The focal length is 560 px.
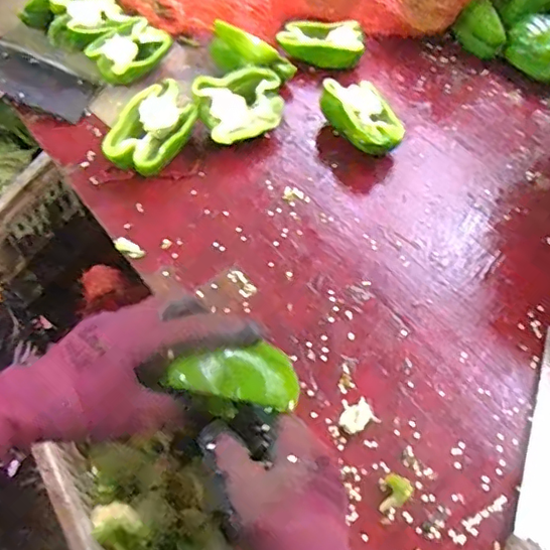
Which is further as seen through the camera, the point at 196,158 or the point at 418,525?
the point at 196,158

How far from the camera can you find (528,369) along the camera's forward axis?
508 mm

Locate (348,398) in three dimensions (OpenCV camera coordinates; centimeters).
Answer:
(6.3, 10.6, 48.5)

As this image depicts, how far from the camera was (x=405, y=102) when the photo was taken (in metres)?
0.70

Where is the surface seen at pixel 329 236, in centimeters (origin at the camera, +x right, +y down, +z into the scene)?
(5.7, -4.0, 58.1)

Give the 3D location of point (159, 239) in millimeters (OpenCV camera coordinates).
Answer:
(-118, -36, 573)

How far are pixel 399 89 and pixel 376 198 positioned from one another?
7.88 inches

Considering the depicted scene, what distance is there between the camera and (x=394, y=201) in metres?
0.60

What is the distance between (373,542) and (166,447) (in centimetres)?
31.8

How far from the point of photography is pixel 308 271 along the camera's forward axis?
554mm

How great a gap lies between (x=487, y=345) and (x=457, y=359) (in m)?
0.03

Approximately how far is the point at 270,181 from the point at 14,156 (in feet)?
1.69

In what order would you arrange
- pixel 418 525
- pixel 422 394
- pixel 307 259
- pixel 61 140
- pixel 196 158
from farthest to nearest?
pixel 61 140 > pixel 196 158 > pixel 307 259 > pixel 422 394 > pixel 418 525

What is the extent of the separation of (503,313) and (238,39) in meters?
0.42

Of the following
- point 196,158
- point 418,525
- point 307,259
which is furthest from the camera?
point 196,158

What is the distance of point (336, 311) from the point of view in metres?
0.53

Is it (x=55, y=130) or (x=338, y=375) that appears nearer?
(x=338, y=375)

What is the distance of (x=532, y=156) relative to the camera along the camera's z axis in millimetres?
650

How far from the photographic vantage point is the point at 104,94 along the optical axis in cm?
69.6

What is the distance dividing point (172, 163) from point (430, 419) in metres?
0.38

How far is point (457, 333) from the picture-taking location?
1.729 ft

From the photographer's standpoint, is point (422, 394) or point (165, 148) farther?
point (165, 148)

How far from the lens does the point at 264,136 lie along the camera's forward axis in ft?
2.14
